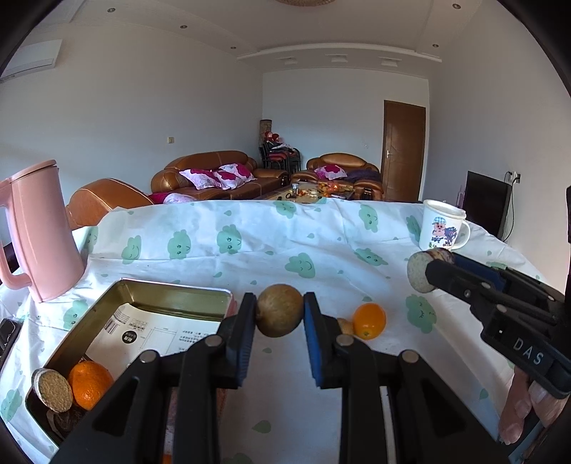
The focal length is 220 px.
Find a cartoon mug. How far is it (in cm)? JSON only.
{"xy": [441, 230], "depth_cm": 32.7}
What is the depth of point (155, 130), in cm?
214.5
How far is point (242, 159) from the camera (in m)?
3.49
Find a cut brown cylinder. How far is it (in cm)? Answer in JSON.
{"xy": [421, 271], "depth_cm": 13.6}
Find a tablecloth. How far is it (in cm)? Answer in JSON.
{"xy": [249, 257], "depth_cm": 34.5}
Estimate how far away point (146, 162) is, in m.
2.17
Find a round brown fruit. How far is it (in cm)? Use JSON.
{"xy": [279, 310], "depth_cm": 10.3}
